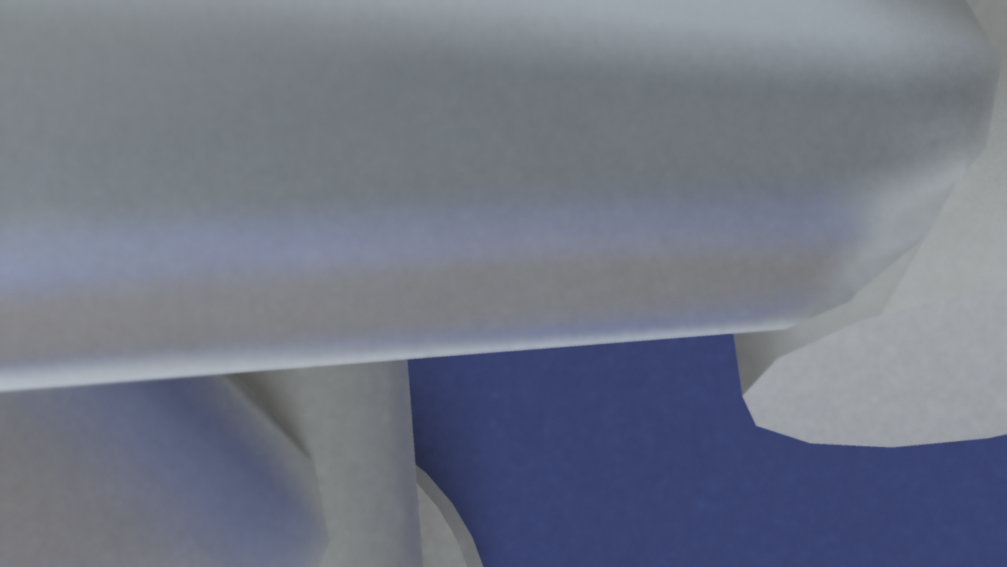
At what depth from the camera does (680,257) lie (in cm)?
27.8

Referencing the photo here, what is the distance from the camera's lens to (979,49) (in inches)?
12.62

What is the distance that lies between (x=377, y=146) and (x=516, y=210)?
2.7 cm

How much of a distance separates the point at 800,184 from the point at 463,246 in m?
0.07

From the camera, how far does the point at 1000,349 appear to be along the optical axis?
0.34 m

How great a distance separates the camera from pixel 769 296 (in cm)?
30.2

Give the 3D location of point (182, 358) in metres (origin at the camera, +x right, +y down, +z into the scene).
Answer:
(-0.040, 0.009, 0.238)

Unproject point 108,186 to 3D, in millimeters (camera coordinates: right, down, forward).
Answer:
(-43, -11, 208)

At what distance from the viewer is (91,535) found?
11.04 inches

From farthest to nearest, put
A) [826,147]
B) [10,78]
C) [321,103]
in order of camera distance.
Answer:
[826,147] → [321,103] → [10,78]

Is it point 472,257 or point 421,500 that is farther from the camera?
point 421,500

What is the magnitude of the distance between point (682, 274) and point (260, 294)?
7.5 cm

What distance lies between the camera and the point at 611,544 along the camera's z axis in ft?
1.65

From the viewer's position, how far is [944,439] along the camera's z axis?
0.39m

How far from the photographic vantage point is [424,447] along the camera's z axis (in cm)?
51.4

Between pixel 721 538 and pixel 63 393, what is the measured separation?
0.28m

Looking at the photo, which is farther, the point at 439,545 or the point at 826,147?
the point at 439,545

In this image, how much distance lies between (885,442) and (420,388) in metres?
0.17

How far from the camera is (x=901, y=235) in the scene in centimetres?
31.0

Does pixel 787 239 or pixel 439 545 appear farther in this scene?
pixel 439 545

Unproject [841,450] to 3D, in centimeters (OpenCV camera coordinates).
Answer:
(9.1, 4.5, 51.2)

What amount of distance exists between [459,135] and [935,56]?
0.346ft

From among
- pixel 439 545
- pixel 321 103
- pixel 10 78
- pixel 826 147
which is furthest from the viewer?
pixel 439 545
